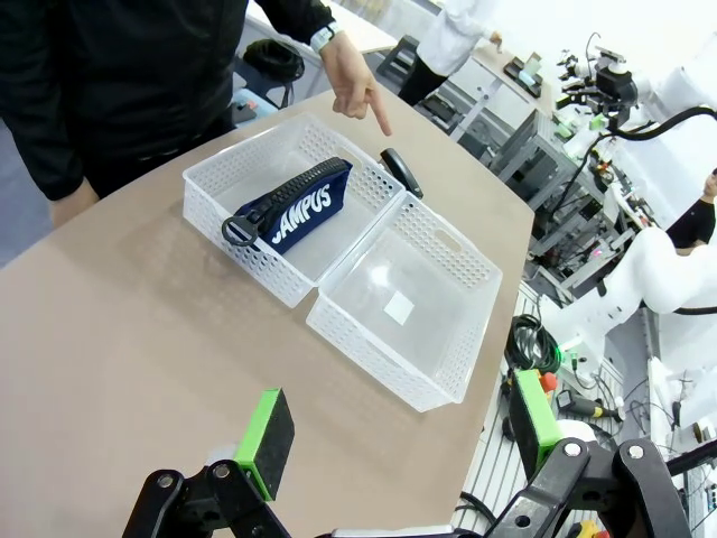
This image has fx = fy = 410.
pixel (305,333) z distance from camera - 496 mm.
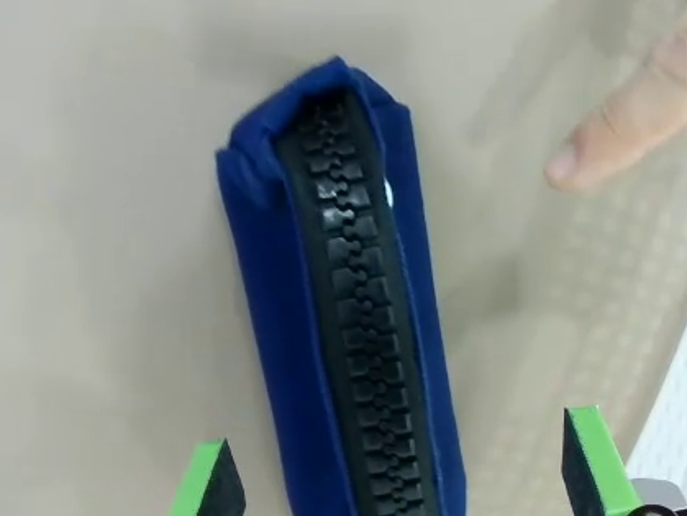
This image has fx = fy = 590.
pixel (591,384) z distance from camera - 271 mm.
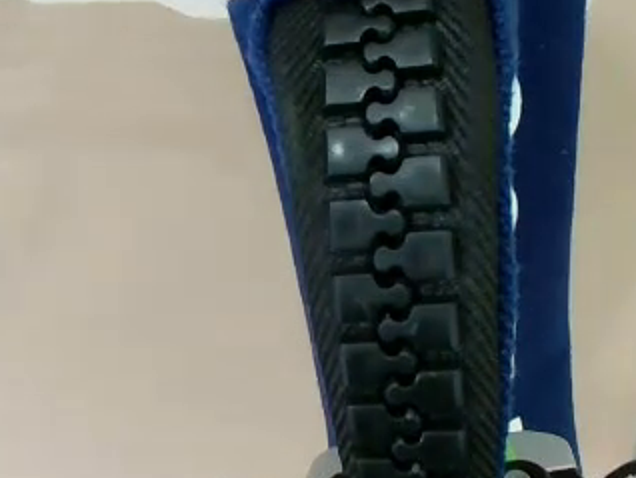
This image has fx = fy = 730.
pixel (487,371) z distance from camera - 81 mm.
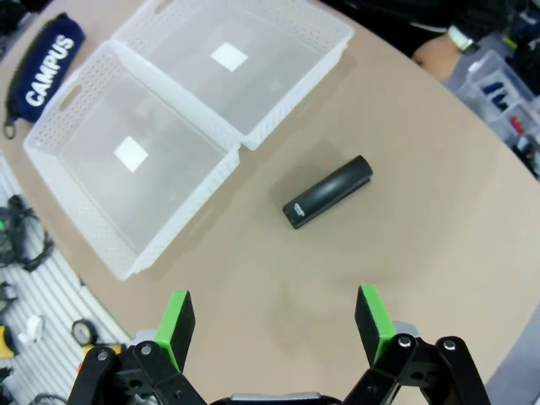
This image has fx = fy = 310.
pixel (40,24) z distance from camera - 489 mm.
